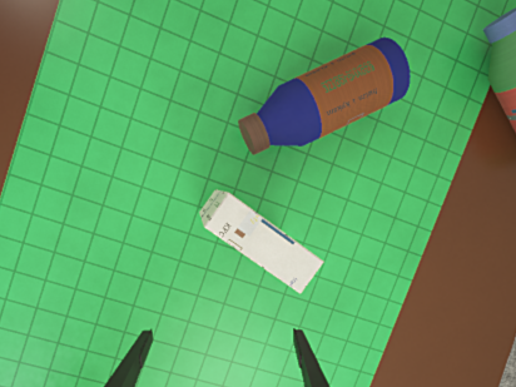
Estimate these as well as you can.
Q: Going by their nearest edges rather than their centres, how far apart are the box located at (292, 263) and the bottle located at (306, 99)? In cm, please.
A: 4 centimetres
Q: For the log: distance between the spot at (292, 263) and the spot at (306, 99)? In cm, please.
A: 12 centimetres
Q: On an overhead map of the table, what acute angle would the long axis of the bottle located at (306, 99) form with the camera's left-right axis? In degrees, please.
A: 25°
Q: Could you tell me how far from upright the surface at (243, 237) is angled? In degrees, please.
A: 90°
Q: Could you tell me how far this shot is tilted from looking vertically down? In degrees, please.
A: 11°
